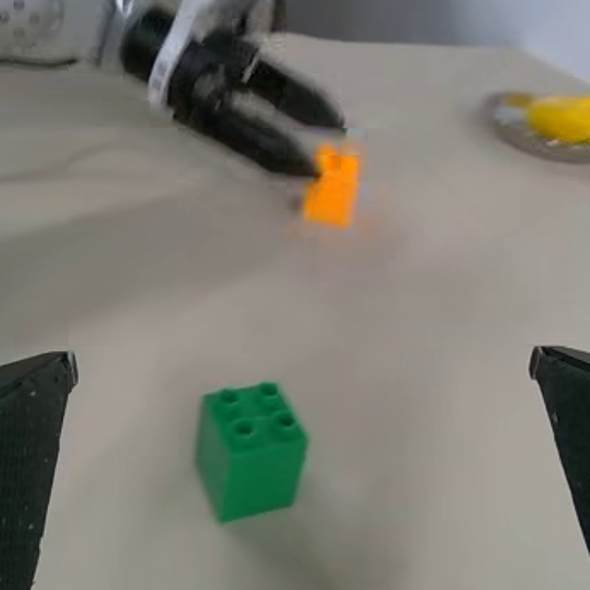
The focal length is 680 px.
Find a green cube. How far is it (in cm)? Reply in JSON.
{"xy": [251, 451], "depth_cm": 23.1}
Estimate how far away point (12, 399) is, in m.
0.080
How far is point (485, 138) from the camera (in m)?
0.622
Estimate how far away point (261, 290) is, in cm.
36.7
